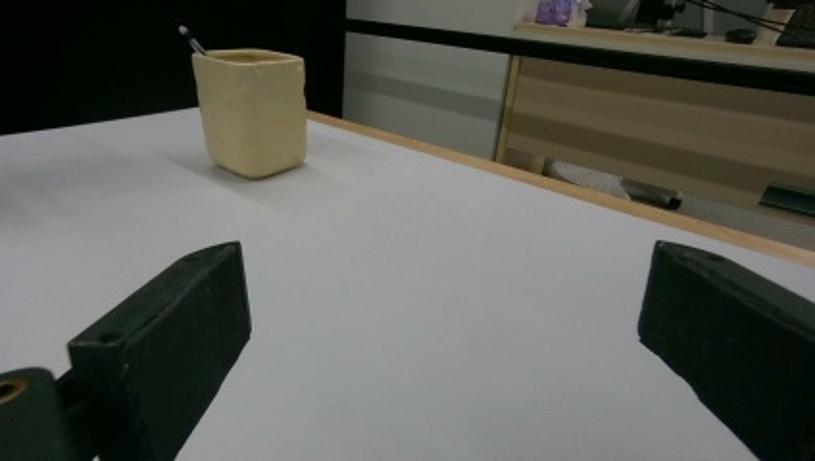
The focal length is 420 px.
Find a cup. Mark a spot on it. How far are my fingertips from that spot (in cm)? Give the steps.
Where the fingertips would meet: pixel (439, 254), depth ≈ 11.2 cm
Cup: pixel (252, 110), depth ≈ 37.2 cm
Forward = object depth − fingertip depth = 37.2 − 11.2 = 26.0 cm
Right of the fingertips ≈ -14.6 cm
Down from the fingertips ≈ -11.3 cm
Straight-line distance = √(forward² + right² + down²) = √(26.0² + (-14.6)² + (-11.3)²) = 31.9 cm
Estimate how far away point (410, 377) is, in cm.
20.7
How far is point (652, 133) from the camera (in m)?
1.291
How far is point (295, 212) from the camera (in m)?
0.356
